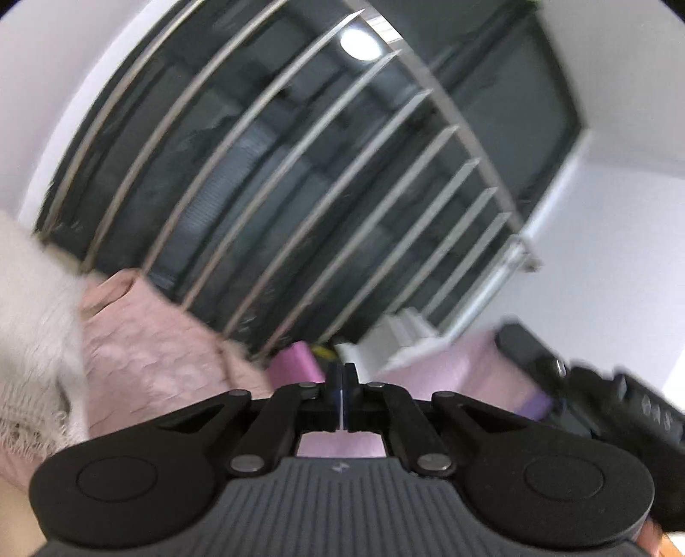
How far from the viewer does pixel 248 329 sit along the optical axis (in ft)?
2.94

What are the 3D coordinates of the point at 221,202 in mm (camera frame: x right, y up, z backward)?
(-271, 200, -668)

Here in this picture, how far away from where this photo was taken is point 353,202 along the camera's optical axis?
32.37 inches

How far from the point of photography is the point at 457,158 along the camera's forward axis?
0.84 metres

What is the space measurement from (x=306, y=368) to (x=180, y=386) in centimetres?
33.3

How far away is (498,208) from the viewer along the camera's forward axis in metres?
0.99

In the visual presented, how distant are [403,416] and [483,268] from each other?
1.18 m

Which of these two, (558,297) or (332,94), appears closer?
(332,94)

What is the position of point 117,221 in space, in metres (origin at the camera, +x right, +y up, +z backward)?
(-0.499, 0.155, -0.574)

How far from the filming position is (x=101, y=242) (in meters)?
0.56

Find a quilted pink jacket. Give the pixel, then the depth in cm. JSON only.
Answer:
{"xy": [150, 355], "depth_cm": 56.9}

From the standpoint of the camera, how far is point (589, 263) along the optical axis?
1.01 metres

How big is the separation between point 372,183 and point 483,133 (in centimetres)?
47.7

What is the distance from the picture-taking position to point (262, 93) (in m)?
0.58

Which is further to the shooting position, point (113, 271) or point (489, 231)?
point (489, 231)

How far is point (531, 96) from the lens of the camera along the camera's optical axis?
91.2 centimetres

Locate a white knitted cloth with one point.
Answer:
[30,325]

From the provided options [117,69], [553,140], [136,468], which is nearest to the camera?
[136,468]

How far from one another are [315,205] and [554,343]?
97.9cm

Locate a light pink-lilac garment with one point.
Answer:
(338, 443)
